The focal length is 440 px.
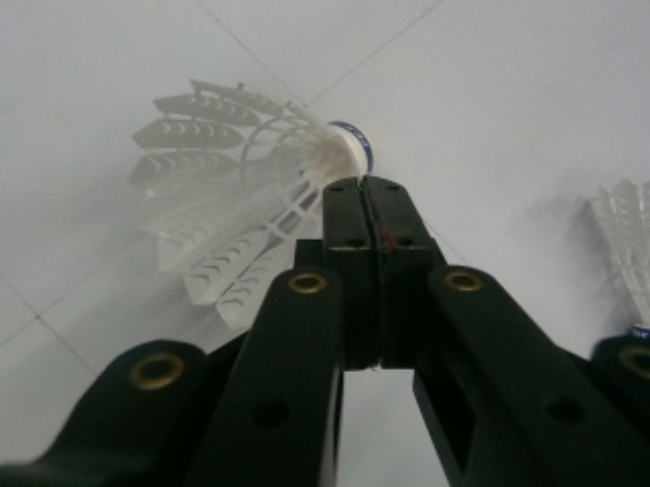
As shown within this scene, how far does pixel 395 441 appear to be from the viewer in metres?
0.149

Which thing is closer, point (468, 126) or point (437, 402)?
point (437, 402)

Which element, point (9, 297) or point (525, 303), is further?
point (525, 303)

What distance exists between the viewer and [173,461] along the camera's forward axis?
0.052m

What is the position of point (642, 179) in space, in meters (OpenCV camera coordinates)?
(0.154, -0.031, 0.207)

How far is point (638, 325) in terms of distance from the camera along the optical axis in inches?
6.69

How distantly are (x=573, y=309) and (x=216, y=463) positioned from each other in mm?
174

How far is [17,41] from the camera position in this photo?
16.2 cm

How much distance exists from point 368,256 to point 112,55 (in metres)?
0.141

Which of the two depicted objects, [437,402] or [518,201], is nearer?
[437,402]

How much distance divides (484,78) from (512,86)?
0.049 ft

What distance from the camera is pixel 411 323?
8.8 centimetres

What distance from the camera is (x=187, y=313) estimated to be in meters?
0.146

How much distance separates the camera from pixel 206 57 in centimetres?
17.7

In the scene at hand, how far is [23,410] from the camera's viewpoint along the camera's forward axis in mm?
131

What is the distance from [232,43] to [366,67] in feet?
0.188

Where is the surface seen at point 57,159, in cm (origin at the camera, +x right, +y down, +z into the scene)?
(-9.2, -2.9, 15.4)
